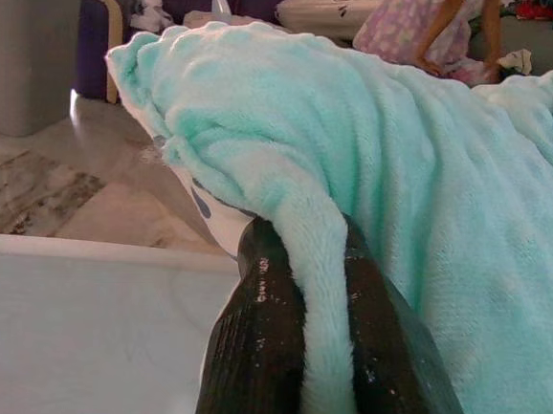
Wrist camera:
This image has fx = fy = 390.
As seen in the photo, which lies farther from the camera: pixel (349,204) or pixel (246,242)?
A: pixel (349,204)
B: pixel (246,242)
A
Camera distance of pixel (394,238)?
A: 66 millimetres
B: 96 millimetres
B
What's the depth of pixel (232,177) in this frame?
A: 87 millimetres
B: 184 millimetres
A
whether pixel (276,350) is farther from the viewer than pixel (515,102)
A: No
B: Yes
A
